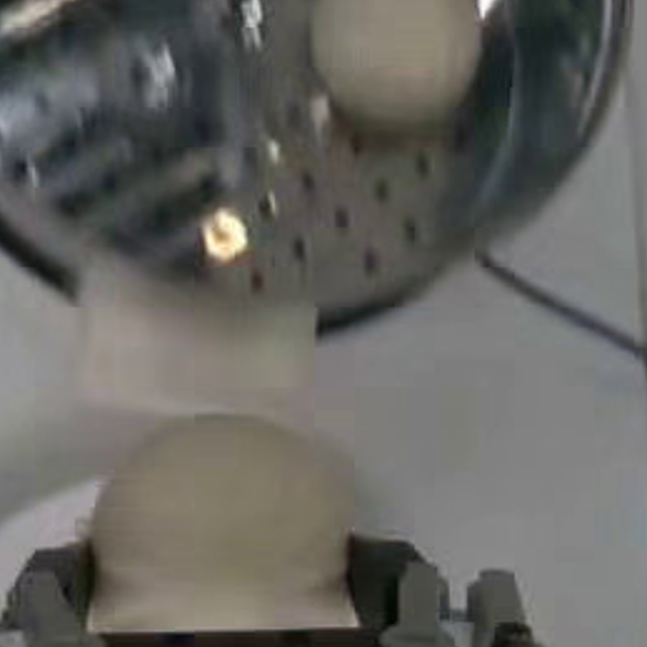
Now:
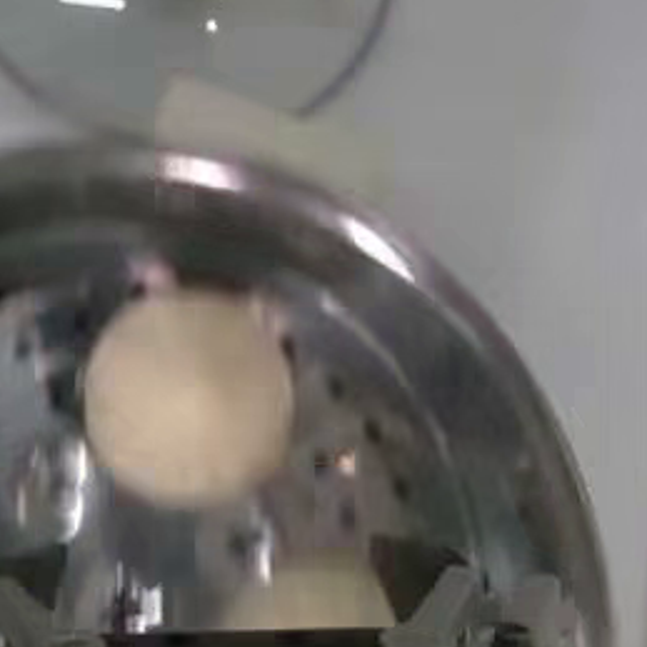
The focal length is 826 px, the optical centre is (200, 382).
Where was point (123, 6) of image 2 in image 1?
out of view
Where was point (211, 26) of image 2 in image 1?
out of view
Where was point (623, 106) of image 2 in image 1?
out of view
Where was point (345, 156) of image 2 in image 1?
out of view
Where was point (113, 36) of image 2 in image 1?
out of view
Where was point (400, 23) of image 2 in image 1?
out of view
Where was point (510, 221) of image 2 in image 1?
out of view
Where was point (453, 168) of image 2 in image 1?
out of view
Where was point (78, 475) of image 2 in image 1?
out of view
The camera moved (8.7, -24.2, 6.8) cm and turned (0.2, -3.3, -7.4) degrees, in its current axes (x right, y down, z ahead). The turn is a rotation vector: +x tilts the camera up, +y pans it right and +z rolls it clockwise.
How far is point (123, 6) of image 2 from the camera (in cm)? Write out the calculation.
Match in image 1: out of view, so can't triangulate
Estimated depth ≈ 49.1 cm
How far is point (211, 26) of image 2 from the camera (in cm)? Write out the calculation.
Match in image 1: out of view, so can't triangulate
Estimated depth ≈ 49.7 cm
